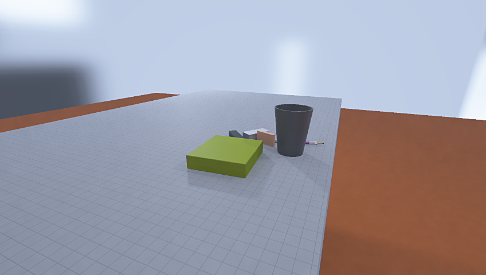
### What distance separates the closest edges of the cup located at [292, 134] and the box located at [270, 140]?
~0.6 inches

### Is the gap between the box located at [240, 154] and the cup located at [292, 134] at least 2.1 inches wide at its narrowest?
no

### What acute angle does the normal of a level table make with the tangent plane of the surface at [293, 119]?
~7 deg

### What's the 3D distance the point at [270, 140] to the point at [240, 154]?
~5.7 inches

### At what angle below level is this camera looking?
~19 deg

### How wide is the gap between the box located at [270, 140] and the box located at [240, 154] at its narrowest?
~1.7 inches

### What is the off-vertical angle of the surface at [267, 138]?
~0 deg

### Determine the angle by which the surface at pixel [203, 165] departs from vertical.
~0 deg

